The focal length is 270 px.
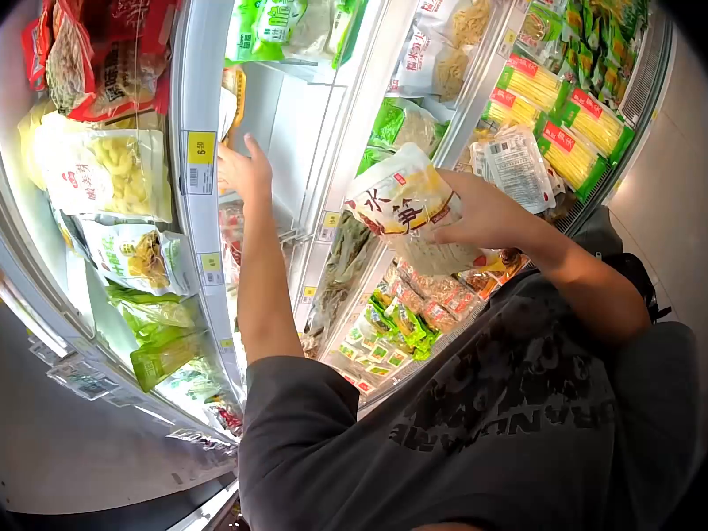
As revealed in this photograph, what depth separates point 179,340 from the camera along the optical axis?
45.7 centimetres

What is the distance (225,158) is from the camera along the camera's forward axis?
42.2cm

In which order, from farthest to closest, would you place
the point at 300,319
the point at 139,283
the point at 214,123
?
the point at 300,319
the point at 139,283
the point at 214,123

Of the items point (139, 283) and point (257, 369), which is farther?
point (139, 283)

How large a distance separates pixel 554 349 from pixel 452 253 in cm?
18.0

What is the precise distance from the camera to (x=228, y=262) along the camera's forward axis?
22.16 inches

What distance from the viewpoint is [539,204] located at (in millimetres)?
564

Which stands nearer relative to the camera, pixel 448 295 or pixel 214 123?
pixel 214 123

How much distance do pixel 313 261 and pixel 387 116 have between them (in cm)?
38.8

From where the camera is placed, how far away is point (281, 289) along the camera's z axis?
41.2 centimetres

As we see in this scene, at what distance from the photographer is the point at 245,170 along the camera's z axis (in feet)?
1.374

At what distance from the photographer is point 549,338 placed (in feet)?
0.767

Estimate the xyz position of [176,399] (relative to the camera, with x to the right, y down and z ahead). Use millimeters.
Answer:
(-656, 505, 758)

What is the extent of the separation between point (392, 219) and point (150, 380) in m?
0.572

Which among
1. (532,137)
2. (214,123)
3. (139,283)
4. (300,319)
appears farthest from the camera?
(300,319)

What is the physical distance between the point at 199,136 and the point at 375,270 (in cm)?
69.3

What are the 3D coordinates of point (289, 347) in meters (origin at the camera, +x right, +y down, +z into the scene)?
(-0.093, 0.120, 0.372)

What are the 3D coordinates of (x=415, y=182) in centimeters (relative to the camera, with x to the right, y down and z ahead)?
(7.3, -9.6, 29.9)

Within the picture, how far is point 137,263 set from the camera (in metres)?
0.306

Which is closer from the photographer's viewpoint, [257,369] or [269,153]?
[257,369]

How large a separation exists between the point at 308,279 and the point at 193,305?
0.979 feet

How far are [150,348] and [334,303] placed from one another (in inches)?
22.95

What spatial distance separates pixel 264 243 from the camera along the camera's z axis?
1.356ft
